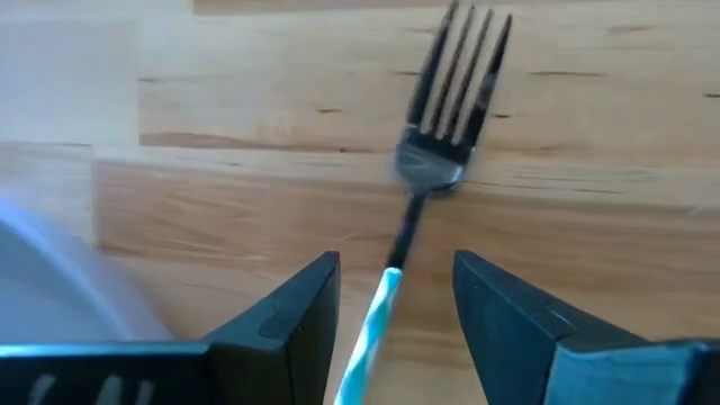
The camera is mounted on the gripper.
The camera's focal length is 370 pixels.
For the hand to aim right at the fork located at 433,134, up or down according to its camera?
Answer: up
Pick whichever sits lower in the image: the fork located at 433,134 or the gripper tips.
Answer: the gripper tips
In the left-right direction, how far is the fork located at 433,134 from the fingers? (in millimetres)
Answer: 13 millimetres right
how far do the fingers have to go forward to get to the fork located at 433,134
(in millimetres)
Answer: approx. 26 millimetres
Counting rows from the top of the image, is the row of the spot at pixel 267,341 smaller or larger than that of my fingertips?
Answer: larger
